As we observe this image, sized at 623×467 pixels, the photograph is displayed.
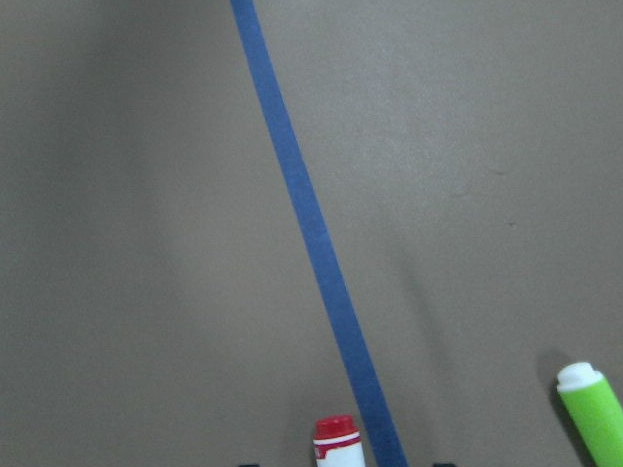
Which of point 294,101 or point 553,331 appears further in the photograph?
point 294,101

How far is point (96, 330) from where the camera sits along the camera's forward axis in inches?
7.11

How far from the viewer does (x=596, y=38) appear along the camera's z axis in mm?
201

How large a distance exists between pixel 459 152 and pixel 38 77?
0.192 metres

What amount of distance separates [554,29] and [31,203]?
239 mm

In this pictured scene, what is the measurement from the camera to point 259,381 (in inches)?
6.75

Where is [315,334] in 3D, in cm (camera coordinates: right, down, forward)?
(0.2, 3.8, 17.5)

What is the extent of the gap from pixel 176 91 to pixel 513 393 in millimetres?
184

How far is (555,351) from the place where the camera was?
0.550 feet

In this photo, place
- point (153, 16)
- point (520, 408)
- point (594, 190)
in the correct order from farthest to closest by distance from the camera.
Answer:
1. point (153, 16)
2. point (594, 190)
3. point (520, 408)

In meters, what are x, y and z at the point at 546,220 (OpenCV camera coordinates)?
(0.092, -0.005, 0.181)

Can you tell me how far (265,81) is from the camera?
20.6cm

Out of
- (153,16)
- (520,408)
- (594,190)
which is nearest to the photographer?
(520,408)

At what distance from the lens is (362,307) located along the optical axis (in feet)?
0.579

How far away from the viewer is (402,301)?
17.6cm

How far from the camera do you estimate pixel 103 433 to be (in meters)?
0.170

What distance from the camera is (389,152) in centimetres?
19.3

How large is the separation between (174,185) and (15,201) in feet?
0.227

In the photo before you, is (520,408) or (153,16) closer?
(520,408)

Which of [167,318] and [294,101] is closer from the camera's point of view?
[167,318]

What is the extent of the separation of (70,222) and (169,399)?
84 millimetres

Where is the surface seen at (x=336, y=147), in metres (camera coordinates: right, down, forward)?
(0.011, -0.036, 0.195)

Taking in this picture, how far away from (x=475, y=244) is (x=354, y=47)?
0.334 ft
